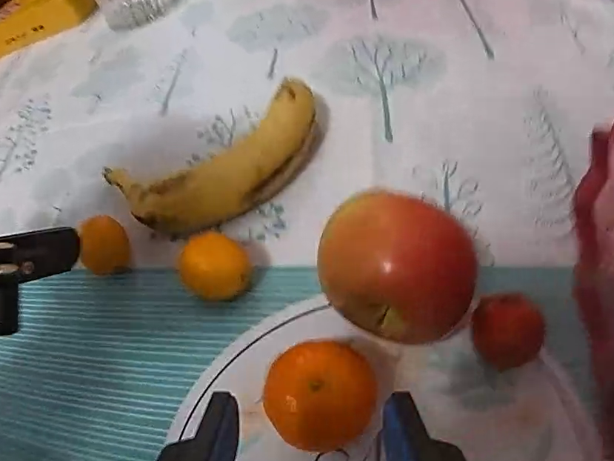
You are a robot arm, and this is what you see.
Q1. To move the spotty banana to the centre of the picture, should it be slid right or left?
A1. right

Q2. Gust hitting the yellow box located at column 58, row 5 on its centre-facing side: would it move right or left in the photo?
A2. left

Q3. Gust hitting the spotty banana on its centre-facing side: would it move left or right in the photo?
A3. left

